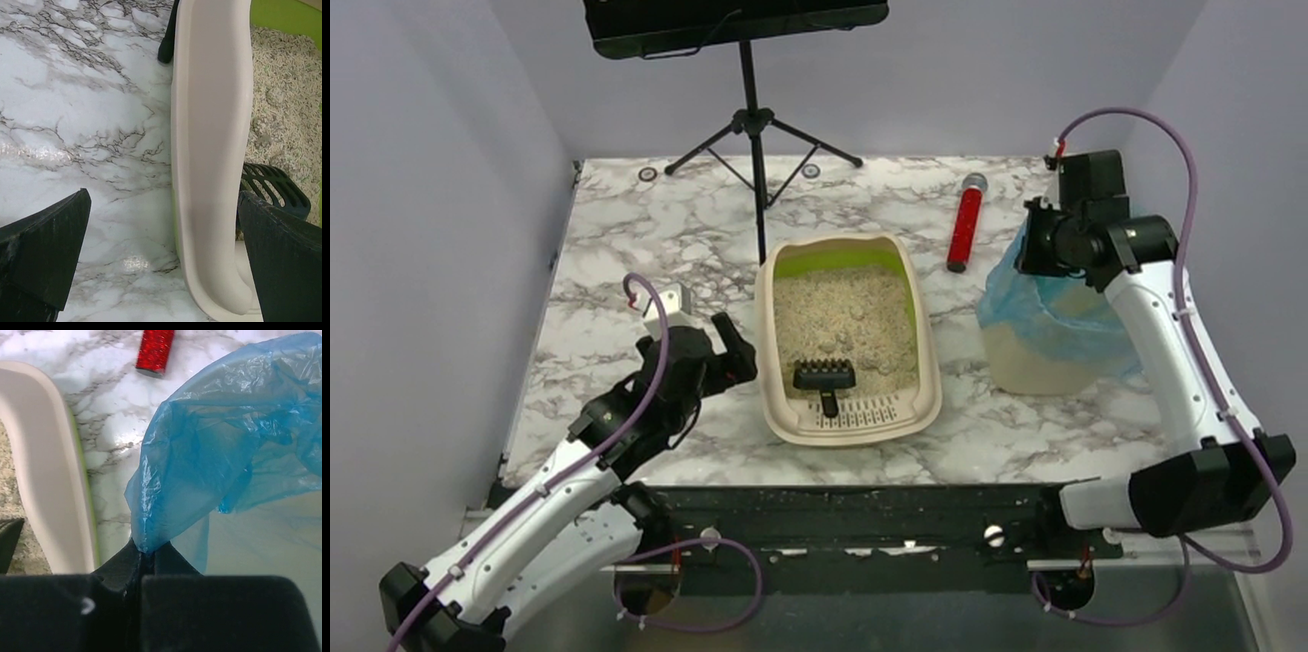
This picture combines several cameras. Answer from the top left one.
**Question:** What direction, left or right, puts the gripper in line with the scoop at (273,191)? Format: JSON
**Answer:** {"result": "right"}

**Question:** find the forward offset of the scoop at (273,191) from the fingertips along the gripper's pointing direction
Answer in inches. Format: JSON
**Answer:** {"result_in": 3.0}

